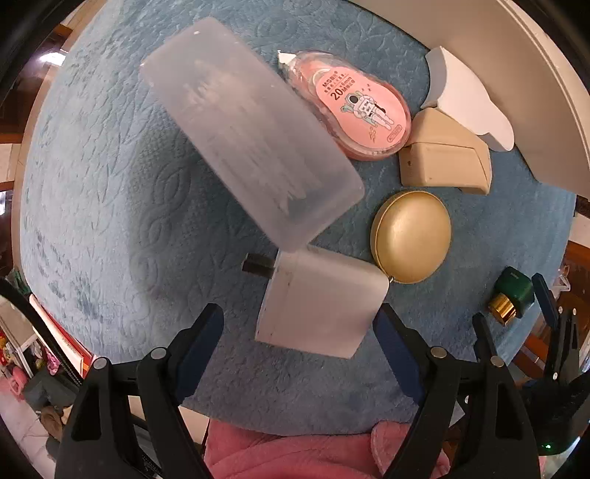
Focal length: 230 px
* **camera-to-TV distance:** TV not visible
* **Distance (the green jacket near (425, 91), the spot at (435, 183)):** not in frame
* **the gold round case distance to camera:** 112 mm
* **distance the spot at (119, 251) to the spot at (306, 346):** 134 mm
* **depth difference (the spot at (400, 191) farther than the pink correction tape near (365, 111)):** 26 mm
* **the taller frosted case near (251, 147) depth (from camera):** 61 mm
